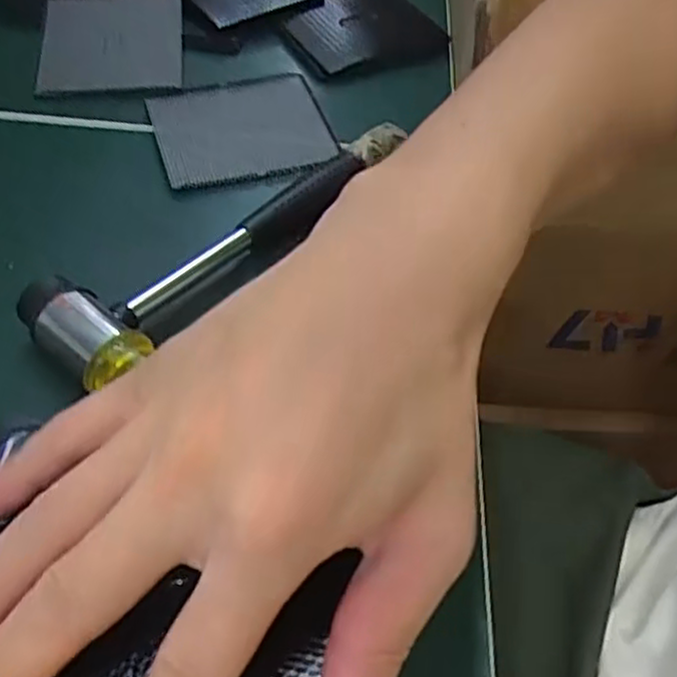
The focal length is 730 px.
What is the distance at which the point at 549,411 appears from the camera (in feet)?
2.281

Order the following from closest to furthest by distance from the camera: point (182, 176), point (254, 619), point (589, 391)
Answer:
point (254, 619) → point (182, 176) → point (589, 391)

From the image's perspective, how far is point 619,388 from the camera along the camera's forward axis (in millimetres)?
668

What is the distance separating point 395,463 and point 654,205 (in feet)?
1.326

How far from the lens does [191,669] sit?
6.76 inches

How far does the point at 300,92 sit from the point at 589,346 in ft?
1.071

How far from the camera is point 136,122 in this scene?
18.37 inches

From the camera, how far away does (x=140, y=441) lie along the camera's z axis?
0.191m

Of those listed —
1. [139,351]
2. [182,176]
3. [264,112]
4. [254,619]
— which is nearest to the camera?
[254,619]

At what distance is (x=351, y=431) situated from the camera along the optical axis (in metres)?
0.172

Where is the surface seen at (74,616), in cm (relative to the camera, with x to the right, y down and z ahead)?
(-6.4, 6.7, 17.6)

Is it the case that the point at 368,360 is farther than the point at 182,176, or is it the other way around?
the point at 182,176

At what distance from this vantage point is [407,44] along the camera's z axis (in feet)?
1.739

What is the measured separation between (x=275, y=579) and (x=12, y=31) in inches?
19.74

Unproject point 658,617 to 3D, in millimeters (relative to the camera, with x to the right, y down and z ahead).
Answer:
(191, 167, 434)

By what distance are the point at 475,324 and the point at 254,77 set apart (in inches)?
13.93

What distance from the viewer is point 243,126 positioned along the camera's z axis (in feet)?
1.560

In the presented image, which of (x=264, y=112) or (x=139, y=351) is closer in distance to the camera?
(x=139, y=351)

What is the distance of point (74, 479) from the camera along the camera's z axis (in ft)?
0.632

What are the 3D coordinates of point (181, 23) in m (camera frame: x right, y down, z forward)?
(-0.112, -0.224, 0.517)

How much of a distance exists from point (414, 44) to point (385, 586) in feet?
1.463

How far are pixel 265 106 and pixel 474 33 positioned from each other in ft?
0.475
